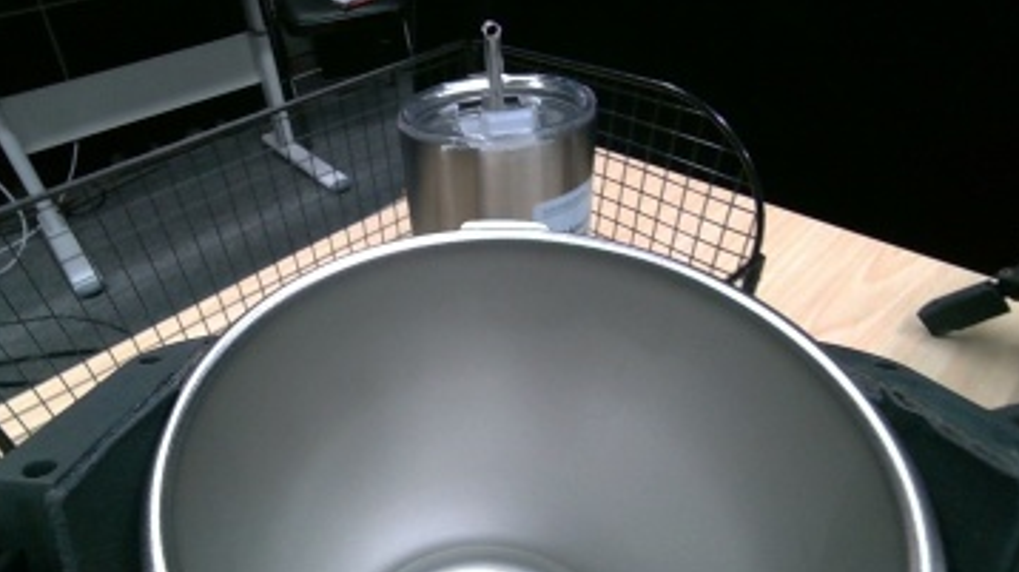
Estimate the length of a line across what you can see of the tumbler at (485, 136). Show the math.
Actual size ≈ 7.9 cm
Endpoints: (399, 136), (593, 136)
Size in the image = 593 - 399 = 194 px
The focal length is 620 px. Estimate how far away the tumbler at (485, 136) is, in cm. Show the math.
Depth = focal length * actual size / size in the image = 620 * 7.9 / 194 = 25.2 cm
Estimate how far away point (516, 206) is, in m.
0.25
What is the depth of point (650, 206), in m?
0.53
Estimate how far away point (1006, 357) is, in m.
0.38
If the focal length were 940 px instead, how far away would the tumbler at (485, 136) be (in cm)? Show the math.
Depth = focal length * actual size / size in the image = 940 * 7.9 / 194 = 38.3 cm
